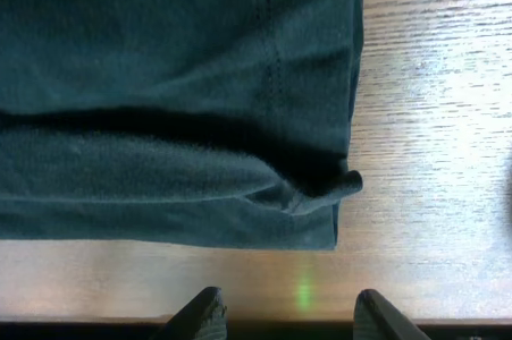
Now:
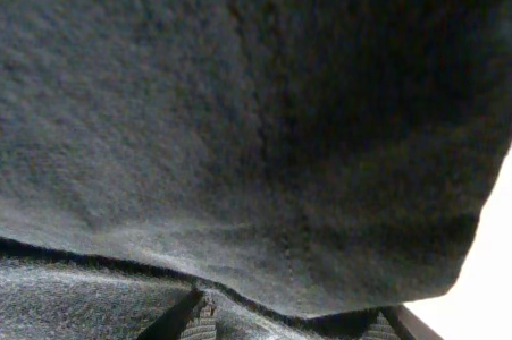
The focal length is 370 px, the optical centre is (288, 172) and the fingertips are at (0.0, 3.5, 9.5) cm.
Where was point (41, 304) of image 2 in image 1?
[113, 167]
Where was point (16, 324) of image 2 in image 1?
[99, 181]
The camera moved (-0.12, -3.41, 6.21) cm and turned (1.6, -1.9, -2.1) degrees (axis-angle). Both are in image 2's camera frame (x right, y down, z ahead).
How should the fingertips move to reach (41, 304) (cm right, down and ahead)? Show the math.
Match in image 1: (113, 167)
Lens distortion: small
Corrected for the turn = (113, 167) rotated by (-1.6, 1.9, 2.1) degrees = (128, 171)
Shift in y = 171 - 304 = -133 px
Pixels from centre = 171 - 172 = -1 px
Depth = (focal length * move down - pixels from centre * move ahead) / shift = (370 * (-3.41) - (-1) * 6.21) / (-133) = (-1261.7 - (-6.21)) / (-133) = -1255.49 / (-133) = 9.4 cm
Right of the camera = (x - centre x) * depth / focal length = (41 - 288) * 9.4 / 370 = -6.3 cm
Down from the camera = (y - centre y) * depth / focal length = (304 - 172) * 9.4 / 370 = 3.4 cm
Offset = (right, down, depth) - fingertips = (-6.3, 3.4, 9.4) - (0.0, 3.5, 9.5) = (-6.3, -0.1, -0.1) cm
Between the fingers? no
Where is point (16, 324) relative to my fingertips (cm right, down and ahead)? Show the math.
Match in image 1: (99, 181)
Lens distortion: small
Corrected for the turn = (99, 181) rotated by (-1.6, 1.9, 2.1) degrees = (114, 185)
Shift in y = 185 - 324 = -139 px
Pixels from centre = 185 - 172 = 13 px
Depth = (focal length * move down - pixels from centre * move ahead) / shift = (370 * (-3.41) - 13 * 6.21) / (-139) = (-1261.7 - 80.73) / (-139) = -1342.43 / (-139) = 9.7 cm
Right of the camera = (x - centre x) * depth / focal length = (16 - 288) * 9.7 / 370 = -7.1 cm
Down from the camera = (y - centre y) * depth / focal length = (324 - 172) * 9.7 / 370 = 4.0 cm
Offset = (right, down, depth) - fingertips = (-7.1, 4.0, 9.7) - (0.0, 3.5, 9.5) = (-7.1, 0.5, 0.2) cm
Between the fingers? no
